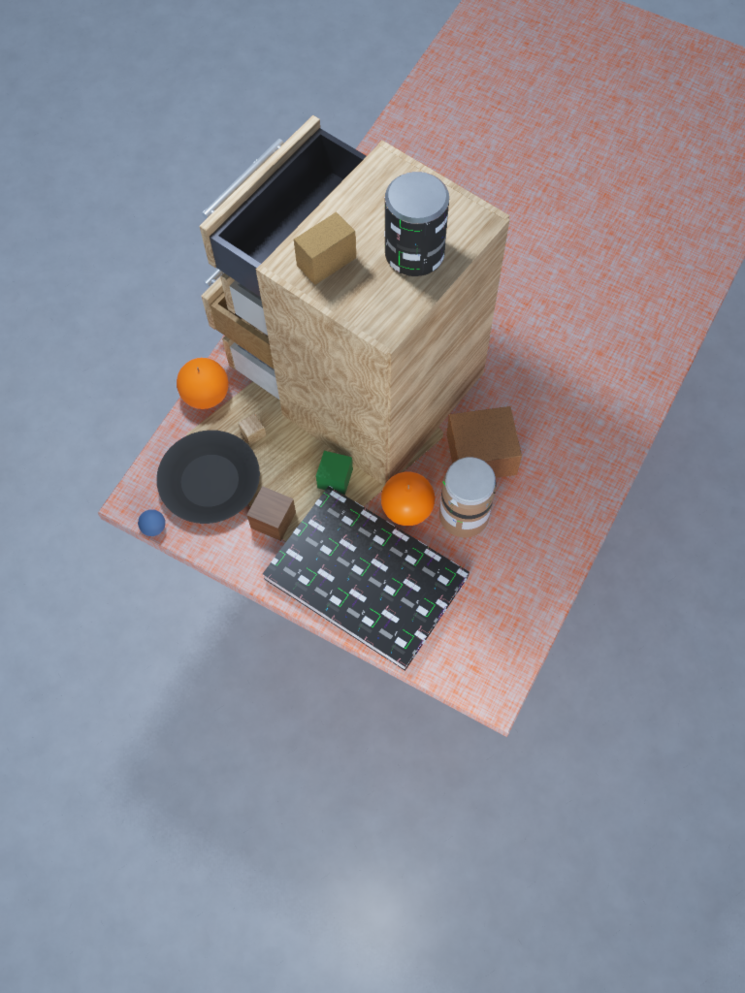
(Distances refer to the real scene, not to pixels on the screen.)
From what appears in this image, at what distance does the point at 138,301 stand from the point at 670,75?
50.95 inches

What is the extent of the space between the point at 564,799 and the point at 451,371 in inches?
38.30

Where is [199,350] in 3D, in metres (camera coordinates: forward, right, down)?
(2.471, -0.405, -0.342)

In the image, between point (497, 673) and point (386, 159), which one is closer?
point (386, 159)

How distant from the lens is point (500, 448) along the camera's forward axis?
1.545 meters

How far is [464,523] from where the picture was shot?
4.936 feet

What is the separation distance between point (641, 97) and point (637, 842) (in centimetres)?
138.5

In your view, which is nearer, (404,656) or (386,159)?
(386,159)

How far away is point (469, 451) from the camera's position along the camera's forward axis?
5.065 feet

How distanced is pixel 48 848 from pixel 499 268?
4.593ft

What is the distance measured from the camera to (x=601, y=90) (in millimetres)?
1909

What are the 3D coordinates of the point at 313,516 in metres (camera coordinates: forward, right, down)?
(1.552, -0.086, 0.029)

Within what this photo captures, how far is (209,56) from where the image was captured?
284.4 centimetres

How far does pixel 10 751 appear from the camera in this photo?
2100 mm

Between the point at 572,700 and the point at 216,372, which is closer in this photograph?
the point at 216,372

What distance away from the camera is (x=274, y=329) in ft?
4.616

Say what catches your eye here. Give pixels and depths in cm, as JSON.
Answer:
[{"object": "block", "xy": [335, 471], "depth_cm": 155.7}]

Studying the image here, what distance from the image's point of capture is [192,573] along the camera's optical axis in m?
2.248
